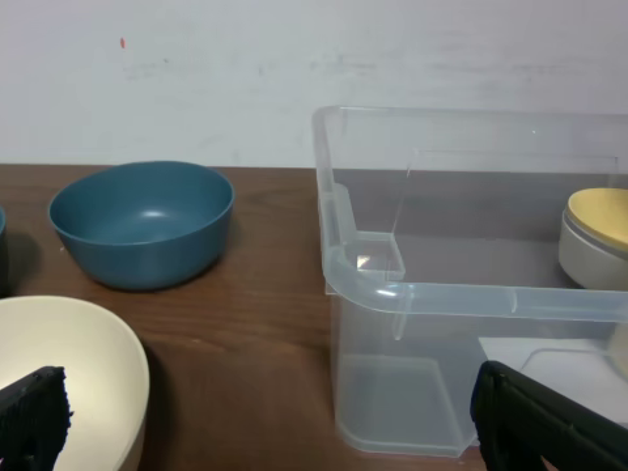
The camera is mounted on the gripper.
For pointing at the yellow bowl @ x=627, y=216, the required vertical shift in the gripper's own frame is down.
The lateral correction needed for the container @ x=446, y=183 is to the right.
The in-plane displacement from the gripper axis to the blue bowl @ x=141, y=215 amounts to 0.133 m left and 0.113 m down.
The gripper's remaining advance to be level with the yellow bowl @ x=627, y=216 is 0.248 m.
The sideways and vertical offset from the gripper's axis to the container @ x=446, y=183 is 0.178 m right and 0.062 m down.
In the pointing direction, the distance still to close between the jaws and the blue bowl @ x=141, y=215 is 0.360 m.
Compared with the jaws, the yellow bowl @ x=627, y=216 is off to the right.
